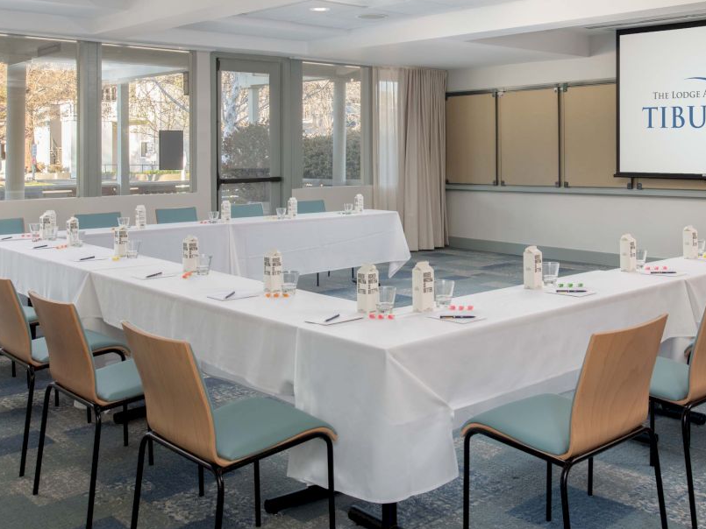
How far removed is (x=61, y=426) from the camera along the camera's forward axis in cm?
459

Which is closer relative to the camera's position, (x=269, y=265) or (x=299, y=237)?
(x=269, y=265)

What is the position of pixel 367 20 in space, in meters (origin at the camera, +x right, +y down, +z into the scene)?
(0.16, -2.55, 9.32)

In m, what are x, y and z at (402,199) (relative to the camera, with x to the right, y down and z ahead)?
(0.67, -0.88, 11.87)

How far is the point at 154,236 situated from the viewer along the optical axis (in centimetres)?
709

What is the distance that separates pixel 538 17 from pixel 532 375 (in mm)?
5414

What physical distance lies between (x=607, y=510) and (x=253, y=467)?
1483mm

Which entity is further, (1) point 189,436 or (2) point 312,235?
(2) point 312,235

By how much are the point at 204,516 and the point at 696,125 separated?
743 centimetres

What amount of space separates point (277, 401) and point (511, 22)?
6011 millimetres

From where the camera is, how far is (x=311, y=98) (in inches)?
443

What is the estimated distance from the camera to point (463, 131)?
39.8 feet

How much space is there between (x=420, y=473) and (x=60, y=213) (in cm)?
700

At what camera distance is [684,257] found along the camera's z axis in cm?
521

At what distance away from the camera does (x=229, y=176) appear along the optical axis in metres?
10.5

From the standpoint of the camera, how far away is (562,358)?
11.7 feet

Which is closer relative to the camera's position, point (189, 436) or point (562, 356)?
point (189, 436)

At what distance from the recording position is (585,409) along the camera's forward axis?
2642 mm

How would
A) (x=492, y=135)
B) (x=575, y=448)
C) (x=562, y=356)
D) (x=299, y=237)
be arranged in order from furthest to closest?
1. (x=492, y=135)
2. (x=299, y=237)
3. (x=562, y=356)
4. (x=575, y=448)

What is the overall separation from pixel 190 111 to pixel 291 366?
24.3 ft

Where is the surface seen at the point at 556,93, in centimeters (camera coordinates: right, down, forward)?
(251, -211, 1079)

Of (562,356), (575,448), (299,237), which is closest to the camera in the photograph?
(575,448)

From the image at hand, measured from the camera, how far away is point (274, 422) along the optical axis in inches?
115
